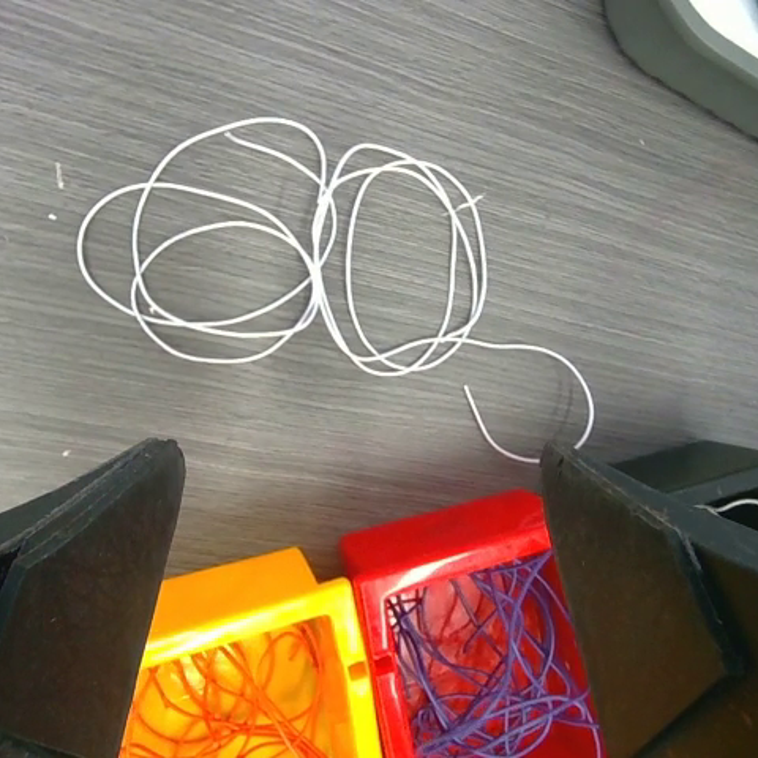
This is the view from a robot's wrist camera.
[request] Which way, and how far, should the hand shift sideways to be centered on the yellow bin at <255, 670> in inches?
[reply] 2.1 in to the left
